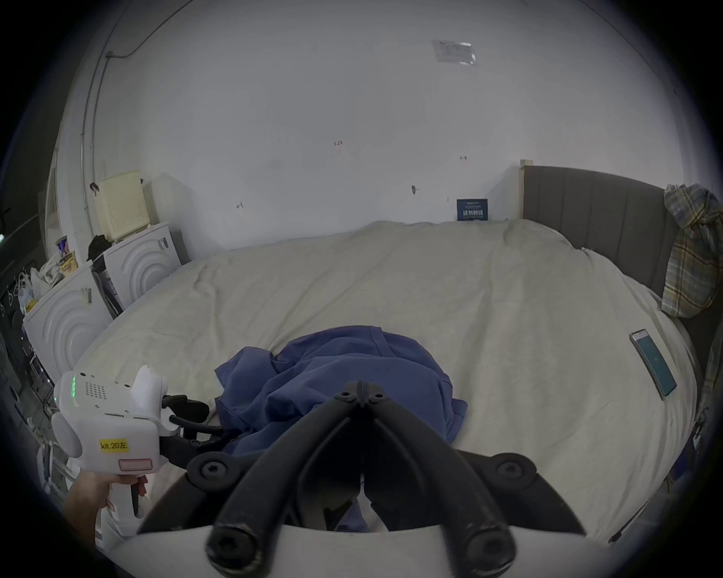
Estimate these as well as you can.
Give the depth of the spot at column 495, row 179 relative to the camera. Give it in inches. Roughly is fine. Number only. 34
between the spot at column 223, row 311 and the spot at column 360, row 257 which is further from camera spot at column 360, row 257
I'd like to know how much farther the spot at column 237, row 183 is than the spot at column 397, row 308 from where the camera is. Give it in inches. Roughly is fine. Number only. 24
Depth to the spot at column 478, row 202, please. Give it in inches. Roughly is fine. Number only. 37
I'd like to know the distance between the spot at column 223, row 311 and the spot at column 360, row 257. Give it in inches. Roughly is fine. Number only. 17
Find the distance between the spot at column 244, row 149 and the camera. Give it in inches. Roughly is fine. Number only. 36
